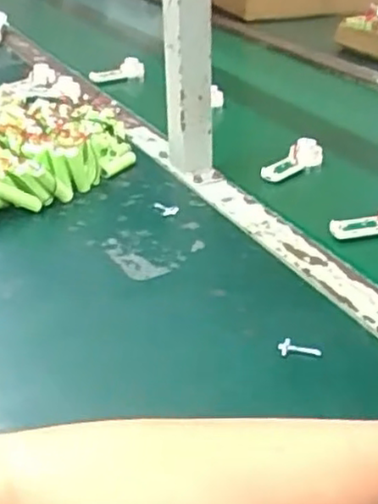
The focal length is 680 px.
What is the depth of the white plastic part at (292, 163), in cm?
81.1
